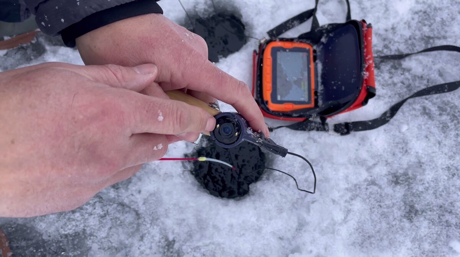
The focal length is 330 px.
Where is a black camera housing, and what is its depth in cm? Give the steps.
Location: (240, 133)
Edge pixels: (216, 124), (286, 151)
Size in the image = sqrt((286 - 216)^2 + (151 - 124)^2) = 75 px
True size: about 7.9 cm
Depth = focal length * true size / size in the image = 330 * 7.9 / 75 = 34.8 cm
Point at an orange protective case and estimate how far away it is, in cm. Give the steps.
Location: (269, 77)
Edge pixels: (283, 41), (283, 110)
Size in the image = 110 - 41 = 69 px
True size: about 10.7 cm
Depth = focal length * true size / size in the image = 330 * 10.7 / 69 = 51.2 cm
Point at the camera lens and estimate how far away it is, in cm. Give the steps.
Location: (228, 130)
Edge pixels: (221, 146), (235, 113)
Size in the image = sqrt((235 - 221)^2 + (146 - 113)^2) = 36 px
True size: about 3.6 cm
Depth = focal length * true size / size in the image = 330 * 3.6 / 36 = 33.0 cm
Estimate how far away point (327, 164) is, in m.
0.52
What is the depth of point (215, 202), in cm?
50.8
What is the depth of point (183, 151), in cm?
51.9
